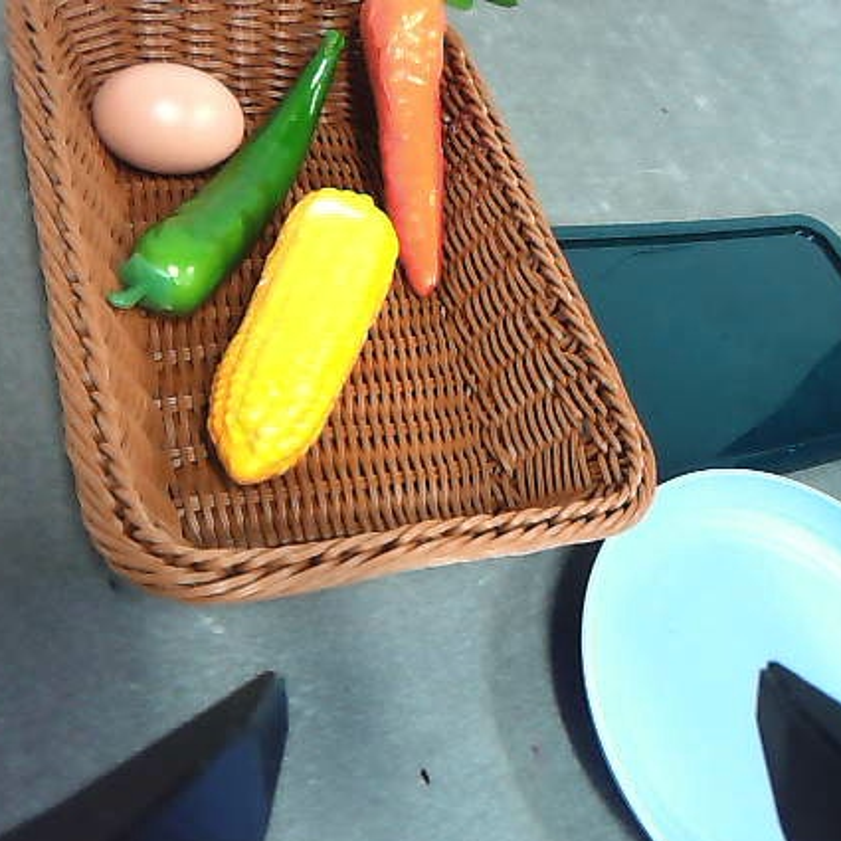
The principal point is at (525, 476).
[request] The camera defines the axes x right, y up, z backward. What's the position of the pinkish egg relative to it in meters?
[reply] [-0.146, 0.146, -0.368]
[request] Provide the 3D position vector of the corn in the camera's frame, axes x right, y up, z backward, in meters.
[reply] [-0.080, 0.053, -0.323]
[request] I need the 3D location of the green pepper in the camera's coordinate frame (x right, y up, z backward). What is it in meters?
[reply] [-0.117, 0.112, -0.365]
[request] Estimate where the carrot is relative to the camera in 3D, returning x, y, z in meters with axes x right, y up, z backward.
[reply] [-0.052, 0.159, -0.403]
